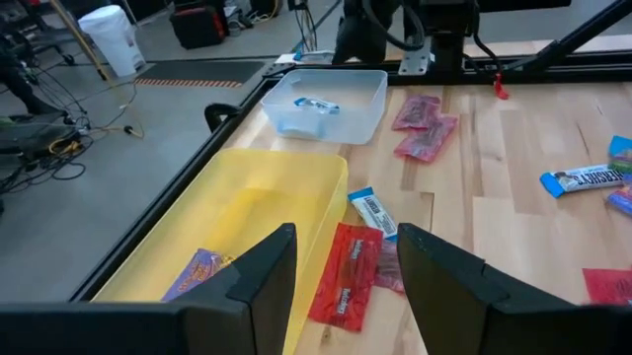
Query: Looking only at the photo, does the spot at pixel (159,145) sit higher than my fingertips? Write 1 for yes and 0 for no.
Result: 1.
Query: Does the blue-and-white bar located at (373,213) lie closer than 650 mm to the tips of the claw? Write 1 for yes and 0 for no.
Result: 1
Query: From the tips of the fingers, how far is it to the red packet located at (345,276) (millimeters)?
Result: About 229 mm straight-line.
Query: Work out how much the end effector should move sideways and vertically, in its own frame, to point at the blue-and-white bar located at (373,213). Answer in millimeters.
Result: You'd move 54 mm to the right and 110 mm down.
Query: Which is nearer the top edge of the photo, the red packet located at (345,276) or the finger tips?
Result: The finger tips are nearer the top of the photo than the red packet located at (345,276).
